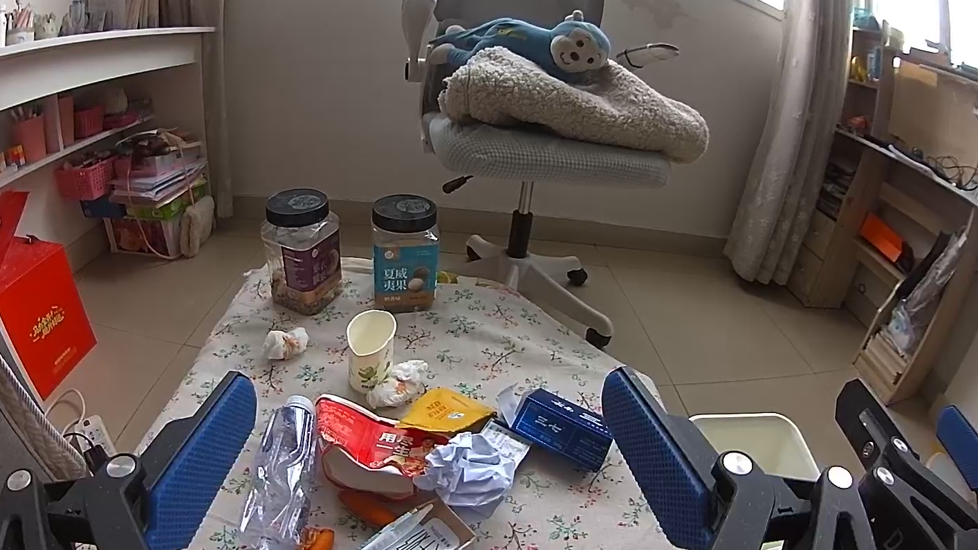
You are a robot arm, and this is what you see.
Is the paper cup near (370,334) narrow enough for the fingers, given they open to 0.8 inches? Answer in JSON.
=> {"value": false}
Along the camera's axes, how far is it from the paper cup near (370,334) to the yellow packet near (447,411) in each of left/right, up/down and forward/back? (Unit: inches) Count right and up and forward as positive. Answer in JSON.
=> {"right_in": 3.4, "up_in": -2.9, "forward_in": -2.2}
